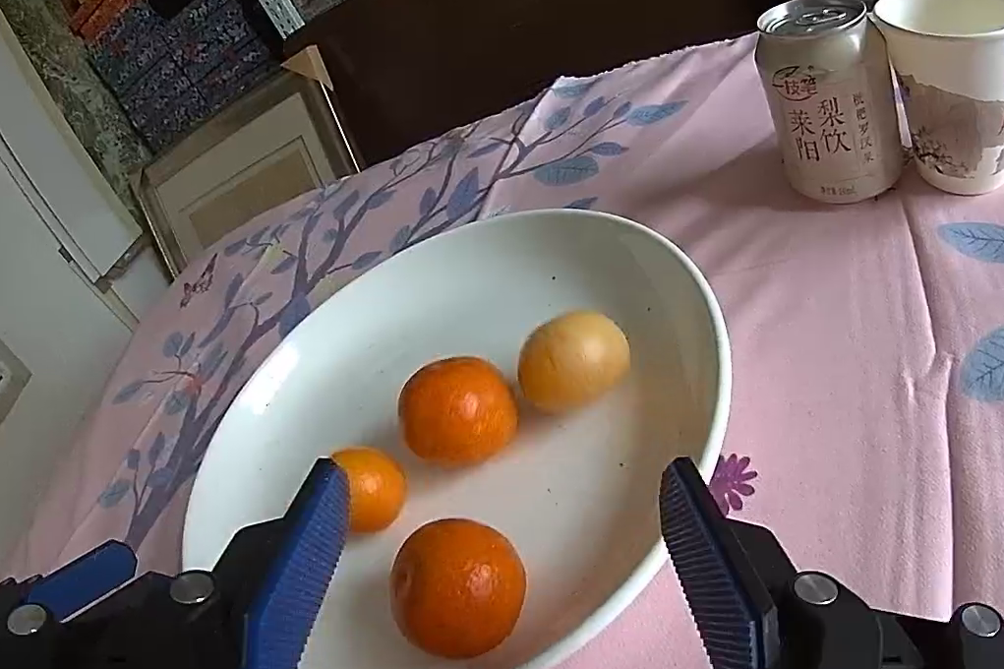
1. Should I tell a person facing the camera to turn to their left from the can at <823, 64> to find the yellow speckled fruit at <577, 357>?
no
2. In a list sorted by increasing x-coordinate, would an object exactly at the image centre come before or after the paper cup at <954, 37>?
before
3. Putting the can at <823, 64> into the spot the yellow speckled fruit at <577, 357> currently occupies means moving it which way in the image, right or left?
left
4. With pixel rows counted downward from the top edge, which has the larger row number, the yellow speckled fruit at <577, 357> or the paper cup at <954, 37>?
the yellow speckled fruit
